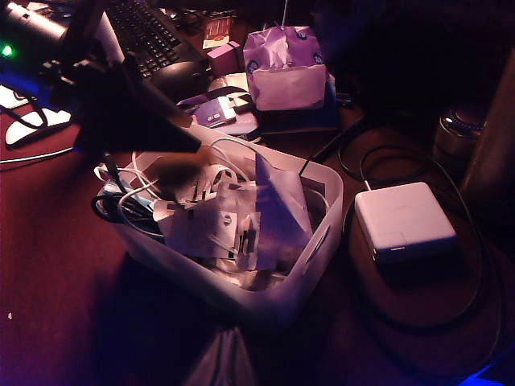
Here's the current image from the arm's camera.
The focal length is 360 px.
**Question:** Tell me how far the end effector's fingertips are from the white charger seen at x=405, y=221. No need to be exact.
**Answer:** 32 cm

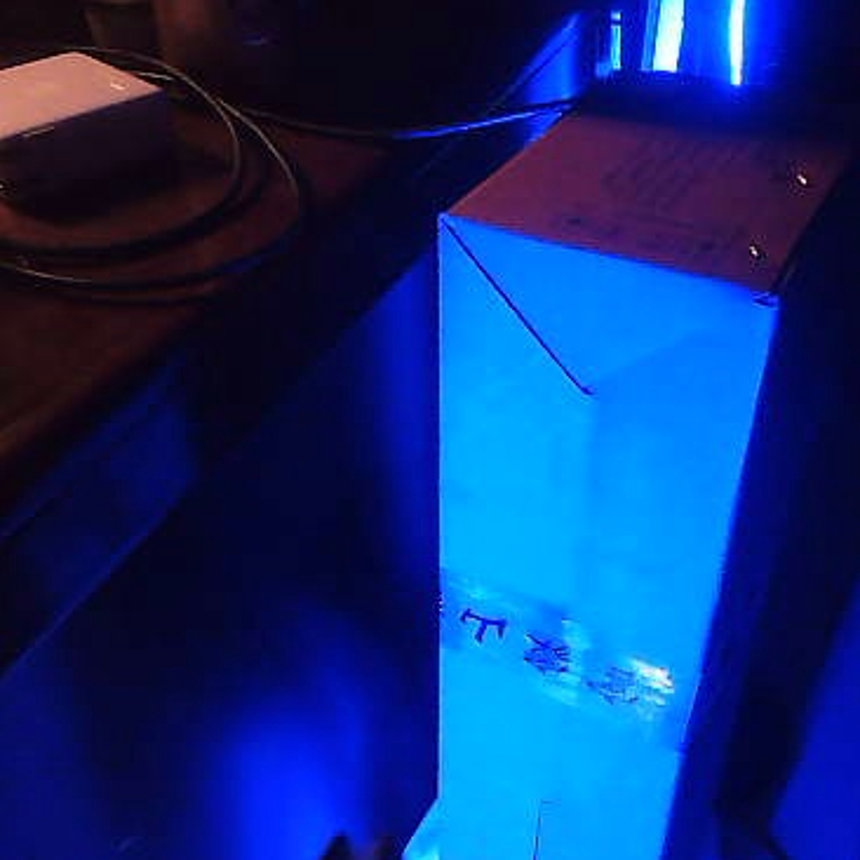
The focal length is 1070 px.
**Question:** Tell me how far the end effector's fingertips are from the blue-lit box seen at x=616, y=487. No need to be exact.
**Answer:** 29 cm

